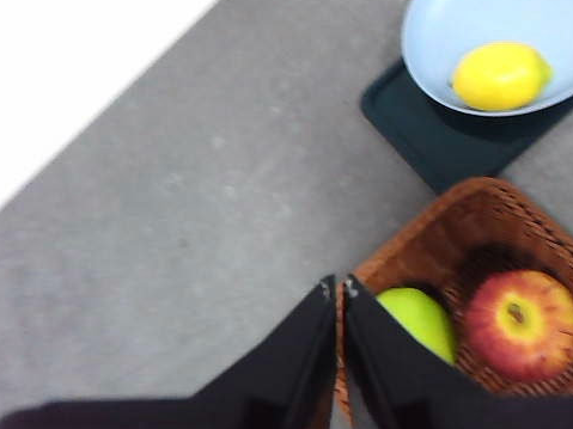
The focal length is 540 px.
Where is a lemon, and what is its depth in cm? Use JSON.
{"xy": [499, 75], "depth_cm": 44.6}
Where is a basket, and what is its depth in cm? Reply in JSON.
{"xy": [482, 230], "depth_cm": 43.2}
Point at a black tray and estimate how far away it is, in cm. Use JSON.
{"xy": [451, 146], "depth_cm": 50.1}
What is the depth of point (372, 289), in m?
0.426
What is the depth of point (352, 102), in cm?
57.5
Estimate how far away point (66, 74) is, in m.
0.697
